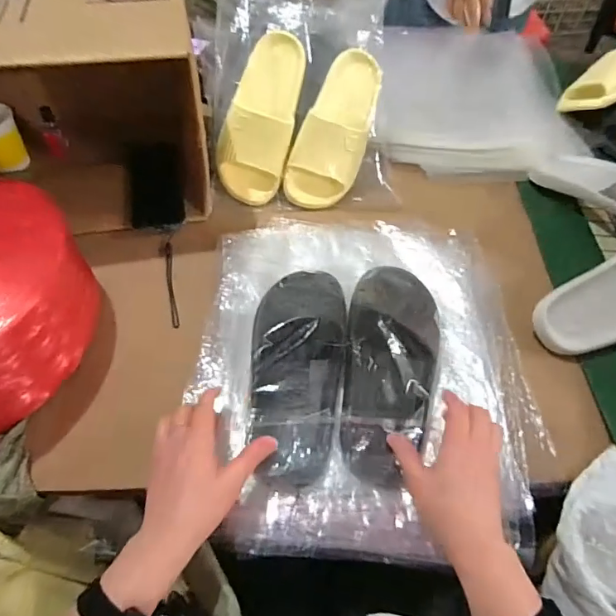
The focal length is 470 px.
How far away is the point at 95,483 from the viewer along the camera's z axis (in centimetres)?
48.6

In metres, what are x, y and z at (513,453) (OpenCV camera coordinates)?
(0.221, 0.156, 0.501)

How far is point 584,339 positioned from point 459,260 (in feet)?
0.593

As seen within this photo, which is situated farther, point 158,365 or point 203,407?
point 158,365

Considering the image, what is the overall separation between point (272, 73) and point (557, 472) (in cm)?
65.9

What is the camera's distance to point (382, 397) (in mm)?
497

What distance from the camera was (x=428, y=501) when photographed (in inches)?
16.71

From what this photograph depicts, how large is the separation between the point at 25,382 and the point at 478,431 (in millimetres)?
468

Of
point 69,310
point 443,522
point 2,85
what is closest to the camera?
point 443,522

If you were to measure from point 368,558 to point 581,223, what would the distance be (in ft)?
1.918

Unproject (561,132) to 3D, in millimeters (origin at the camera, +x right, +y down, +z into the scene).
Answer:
(442, -305, 813)

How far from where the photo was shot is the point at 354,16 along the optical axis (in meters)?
2.306

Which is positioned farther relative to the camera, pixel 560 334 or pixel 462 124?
pixel 462 124

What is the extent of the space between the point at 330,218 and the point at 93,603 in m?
0.530

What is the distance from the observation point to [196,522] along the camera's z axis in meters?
0.388

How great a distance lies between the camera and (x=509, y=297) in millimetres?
618

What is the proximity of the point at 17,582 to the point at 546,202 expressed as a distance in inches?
34.26

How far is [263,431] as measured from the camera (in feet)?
1.522

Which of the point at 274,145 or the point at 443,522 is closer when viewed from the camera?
the point at 443,522

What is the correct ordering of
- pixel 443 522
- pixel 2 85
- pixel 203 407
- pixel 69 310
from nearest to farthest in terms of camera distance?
1. pixel 443 522
2. pixel 203 407
3. pixel 69 310
4. pixel 2 85

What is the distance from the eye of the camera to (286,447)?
1.503 ft

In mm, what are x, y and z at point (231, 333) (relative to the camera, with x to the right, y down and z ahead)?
(-93, 31, 569)

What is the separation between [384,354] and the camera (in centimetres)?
50.3
